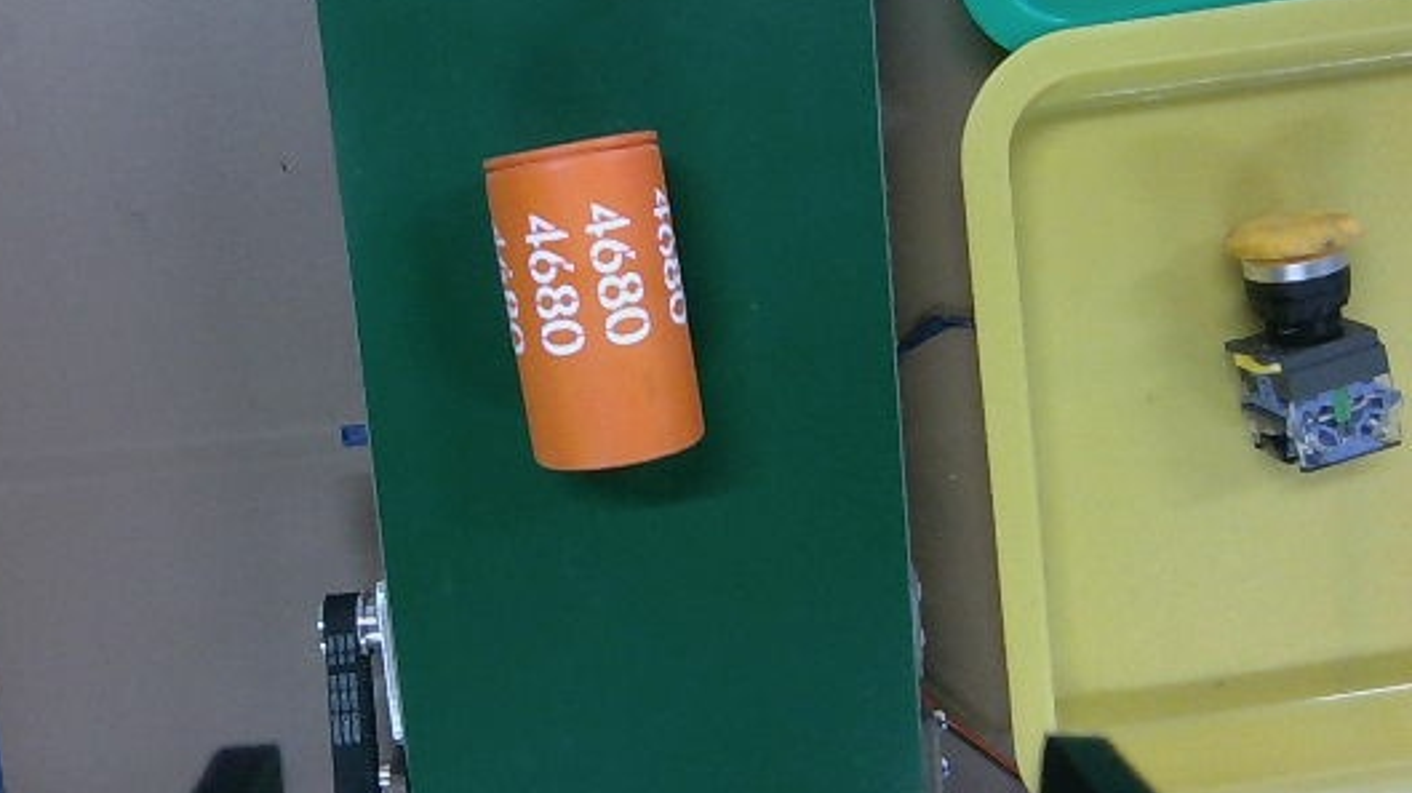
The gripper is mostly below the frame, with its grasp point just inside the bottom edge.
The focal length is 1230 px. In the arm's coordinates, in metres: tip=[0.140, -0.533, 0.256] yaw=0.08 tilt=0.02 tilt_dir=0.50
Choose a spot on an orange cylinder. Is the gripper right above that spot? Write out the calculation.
Orange cylinder: at (585, 230)
Where the gripper would land: (597, 476)
Offset right in the image ≈ -0.003 m
Offset up in the image ≈ 0.069 m
Image right, in the arm's axes = (cos(yaw), sin(yaw)) = (cos(0.08), sin(0.08)) = (0.997, 0.080)
Image up, in the arm's axes = (-sin(yaw), cos(yaw)) = (-0.080, 0.997)
Move = offset right * image right + offset up * image up = -0.003 * (0.997, 0.080) + 0.069 * (-0.080, 0.997) = (-0.009, 0.069) m
New position = tip + move = (0.140, -0.533) + (-0.009, 0.069) = (0.131, -0.464) m
Length of the move = sqrt((-0.009)^2 + 0.069^2) = 0.070 m
Lined up (within 0.02 m)? 0.070 >= 0.02, so no
